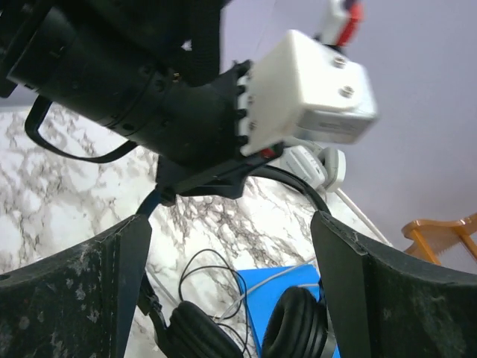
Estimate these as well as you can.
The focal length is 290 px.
Checking: how far is the black headphones seen at (297,331) from my camera right now?
about 187 mm
The black headphones seen at (297,331) sideways from the fingers: how far?
42 mm to the right
